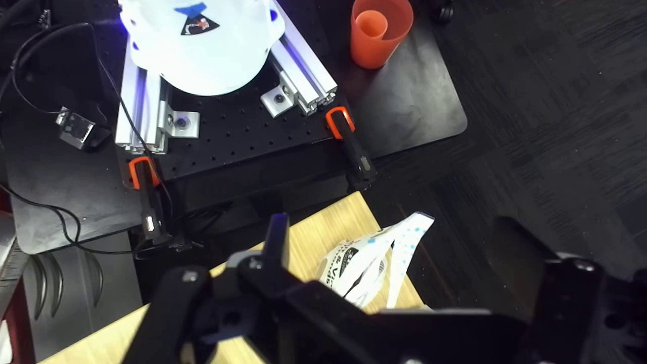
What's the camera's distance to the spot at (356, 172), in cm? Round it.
roughly 49 cm
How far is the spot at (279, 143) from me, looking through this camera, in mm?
roughly 485 mm
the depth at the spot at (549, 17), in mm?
roughly 1499 mm
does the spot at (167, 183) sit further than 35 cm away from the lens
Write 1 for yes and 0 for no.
1
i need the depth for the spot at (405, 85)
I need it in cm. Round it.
roughly 53 cm
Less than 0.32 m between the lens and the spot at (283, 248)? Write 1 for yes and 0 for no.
1
